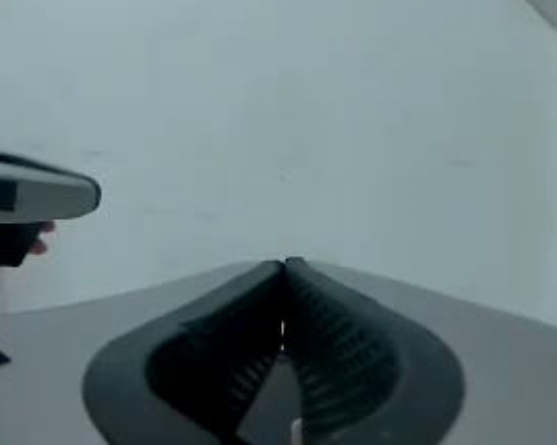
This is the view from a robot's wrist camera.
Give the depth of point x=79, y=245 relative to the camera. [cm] Estimated at 105.7 centimetres.
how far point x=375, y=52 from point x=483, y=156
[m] My estimate is 0.456 metres.
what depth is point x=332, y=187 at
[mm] About 901 millimetres from the camera.
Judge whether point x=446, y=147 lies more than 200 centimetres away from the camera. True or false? false
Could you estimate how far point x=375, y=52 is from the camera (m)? Around 0.802 metres.
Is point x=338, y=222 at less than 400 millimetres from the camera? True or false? false
